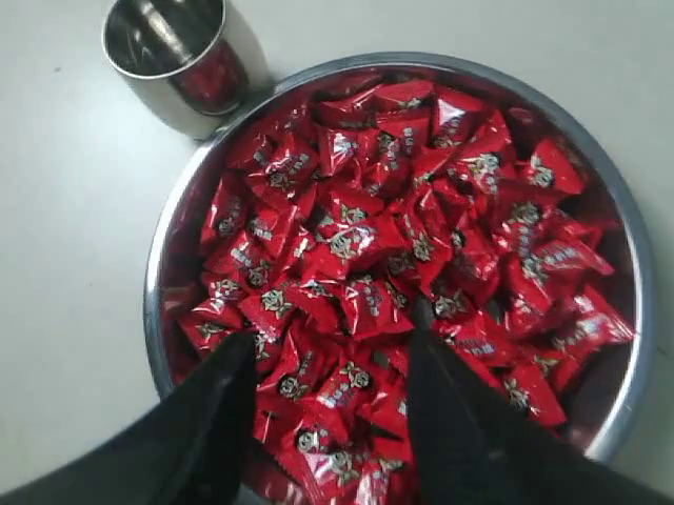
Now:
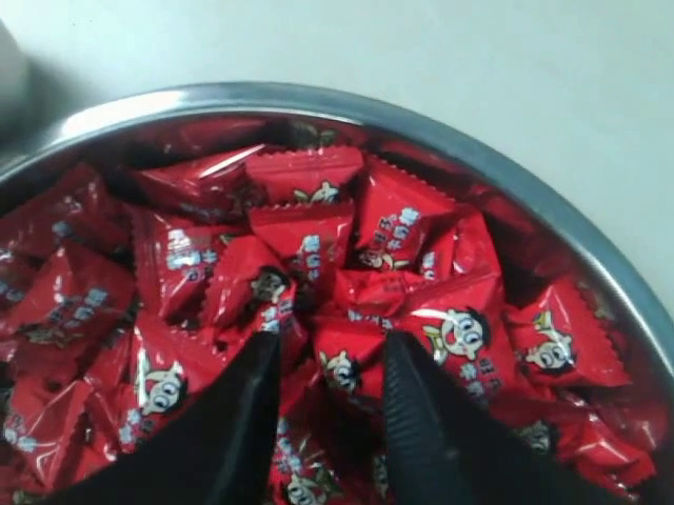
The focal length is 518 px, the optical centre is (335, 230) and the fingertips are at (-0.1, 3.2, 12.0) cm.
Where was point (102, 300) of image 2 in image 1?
[306, 160]
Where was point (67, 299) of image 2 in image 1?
[292, 156]
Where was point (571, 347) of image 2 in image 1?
[552, 175]
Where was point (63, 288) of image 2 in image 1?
[290, 152]
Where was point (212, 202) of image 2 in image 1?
[356, 118]
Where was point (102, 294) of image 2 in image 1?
[306, 156]
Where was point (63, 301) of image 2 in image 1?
[290, 158]
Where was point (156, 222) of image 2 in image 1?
[328, 130]
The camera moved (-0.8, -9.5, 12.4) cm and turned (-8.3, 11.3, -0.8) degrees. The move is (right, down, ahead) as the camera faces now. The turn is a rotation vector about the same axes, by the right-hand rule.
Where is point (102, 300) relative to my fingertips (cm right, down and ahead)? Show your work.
Same point in image 1: (306, 160)
Lens distortion: small
Corrected for the turn = (306, 160) rotated by (8.3, -11.3, 0.8) degrees = (200, 77)
Disparity in y = 77 − 300 = -223 px
Pixels from centre = 77 − 230 = -153 px
Depth = (focal length × move down − pixels from centre × move ahead) ÷ disparity = (518 × (-9.5) − (-153) × 12.4) ÷ (-223) = (-4921 − (-1897.2)) ÷ (-223) = -3023.8 ÷ (-223) = 13.6 cm
Right of the camera = (x − centre x) × depth ÷ focal length = (102 − 335) × 13.6 ÷ 518 = -6.1 cm
Down from the camera = (y − centre y) × depth ÷ focal length = (300 − 230) × 13.6 ÷ 518 = 1.8 cm
From the fingertips = (right, down, depth) − fingertips = (-6.1, 1.8, 13.6) − (-0.1, 3.2, 12.0) = (-6.0, -1.4, 1.6) cm
Is that point where the fingertips would close? no
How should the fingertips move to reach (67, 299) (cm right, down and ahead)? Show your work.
Same point in image 1: (292, 156)
Lens distortion: small
Corrected for the turn = (292, 156) rotated by (8.3, -11.3, 0.8) degrees = (184, 71)
Disparity in y = 71 − 299 = -228 px
Pixels from centre = 71 − 230 = -159 px
Depth = (focal length × move down − pixels from centre × move ahead) ÷ disparity = (518 × (-9.5) − (-159) × 12.4) ÷ (-228) = (-4921 − (-1971.6)) ÷ (-228) = -2949.4 ÷ (-228) = 12.9 cm
Right of the camera = (x − centre x) × depth ÷ focal length = (67 − 335) × 12.9 ÷ 518 = -6.7 cm
Down from the camera = (y − centre y) × depth ÷ focal length = (299 − 230) × 12.9 ÷ 518 = 1.7 cm
From the fingertips = (right, down, depth) − fingertips = (-6.7, 1.7, 12.9) − (-0.1, 3.2, 12.0) = (-6.6, -1.5, 0.9) cm
Is that point where the fingertips would close? no
